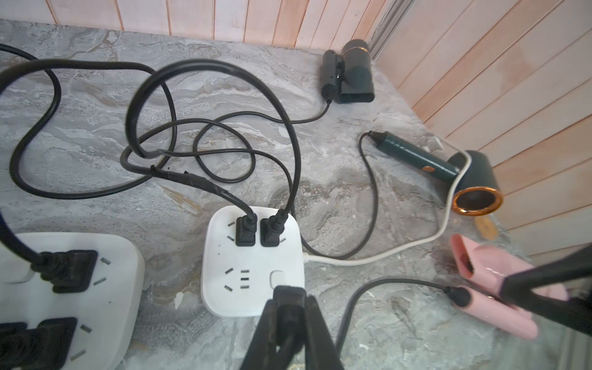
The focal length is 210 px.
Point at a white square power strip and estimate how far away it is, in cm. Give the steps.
Location: (243, 273)
Endpoints: (203, 260), (303, 263)
Apparent size = sqrt((303 - 203)^2 + (263 - 260)^2) = 100 px
Actual size: about 9.5 cm
Depth = focal length * actual size / apparent size = 210 * 9.5 / 100 = 19.9 cm
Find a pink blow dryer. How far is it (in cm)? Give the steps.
Location: (486, 264)
Endpoints: (479, 318), (508, 253)
Apparent size = sqrt((508 - 479)^2 + (318 - 253)^2) = 71 px
Actual size: about 9.9 cm
Depth = focal length * actual size / apparent size = 210 * 9.9 / 71 = 29.3 cm
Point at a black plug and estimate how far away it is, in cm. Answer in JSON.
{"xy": [272, 225], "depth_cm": 19.4}
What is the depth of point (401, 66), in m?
0.587
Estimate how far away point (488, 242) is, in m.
0.406
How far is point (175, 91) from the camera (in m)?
0.292
